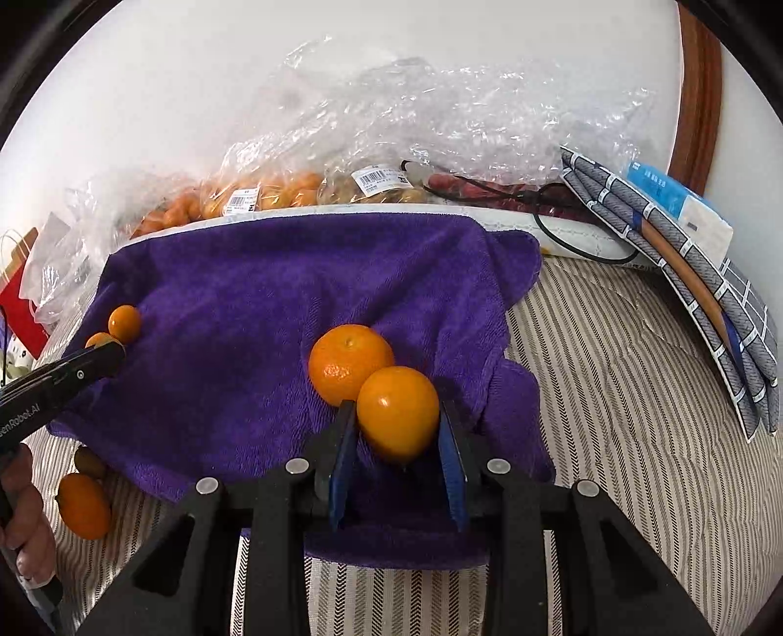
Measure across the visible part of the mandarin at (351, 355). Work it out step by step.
True span ≈ 3.8 cm
Endpoints: (315, 390), (376, 333)
Span in the image = √((376 − 315)² + (390 − 333)²) = 83 px
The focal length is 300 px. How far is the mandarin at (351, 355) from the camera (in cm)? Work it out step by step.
Distance from the camera = focal length × true span / span in the image = 300 × 3.8 / 83 = 13.7 cm
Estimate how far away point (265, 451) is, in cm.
12.7
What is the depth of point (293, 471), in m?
0.073
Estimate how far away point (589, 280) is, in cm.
21.9
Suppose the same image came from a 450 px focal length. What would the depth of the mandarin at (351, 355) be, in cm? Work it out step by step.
Distance from the camera = focal length × true span / span in the image = 450 × 3.8 / 83 = 20.6 cm
